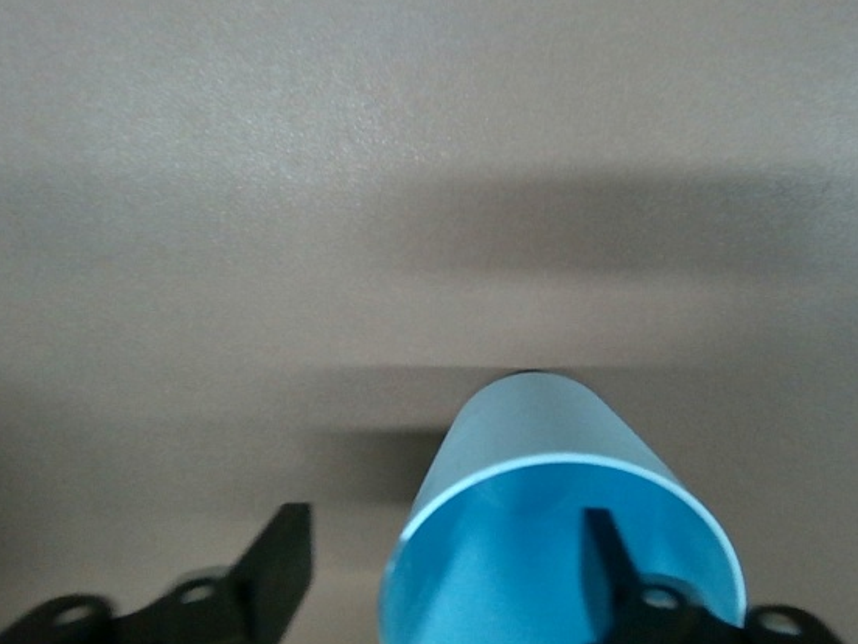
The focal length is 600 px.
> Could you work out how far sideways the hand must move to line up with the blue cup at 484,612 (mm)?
10 to the right
